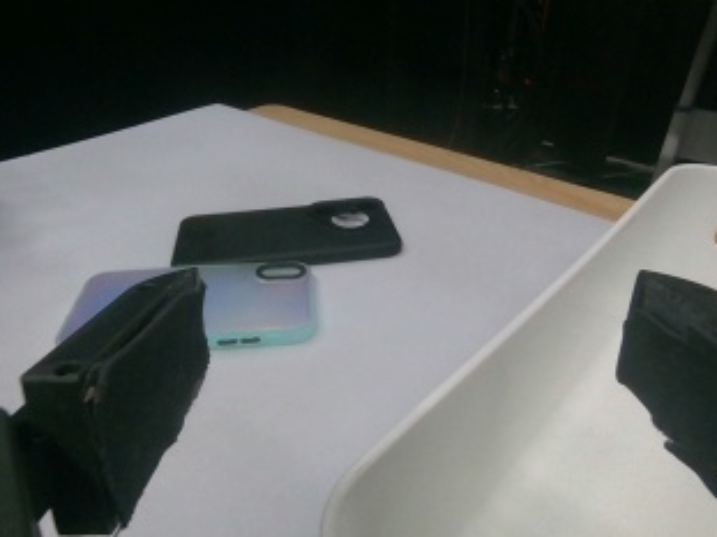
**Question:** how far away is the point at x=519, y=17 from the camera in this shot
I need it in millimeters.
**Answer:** 1845 millimeters

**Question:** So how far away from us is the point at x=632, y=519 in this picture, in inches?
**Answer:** 7.8 inches

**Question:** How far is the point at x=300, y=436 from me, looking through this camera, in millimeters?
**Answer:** 234 millimeters

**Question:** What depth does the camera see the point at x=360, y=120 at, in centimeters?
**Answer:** 163.6 centimeters

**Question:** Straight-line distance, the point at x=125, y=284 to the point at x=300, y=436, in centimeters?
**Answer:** 17.6 centimeters

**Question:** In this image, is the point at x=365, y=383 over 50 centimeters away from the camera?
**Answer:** No

